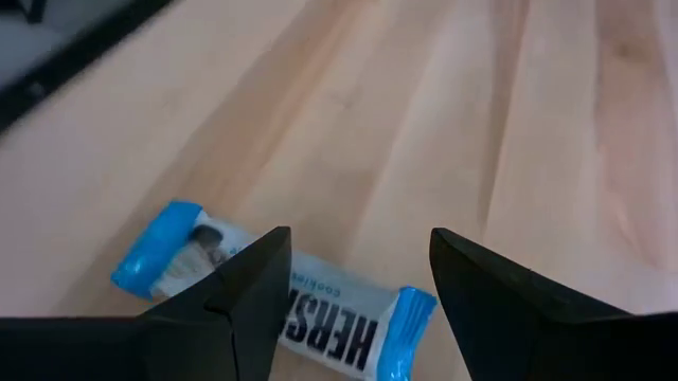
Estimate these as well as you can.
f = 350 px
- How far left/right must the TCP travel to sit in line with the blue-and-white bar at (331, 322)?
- Left by 0.012 metres.
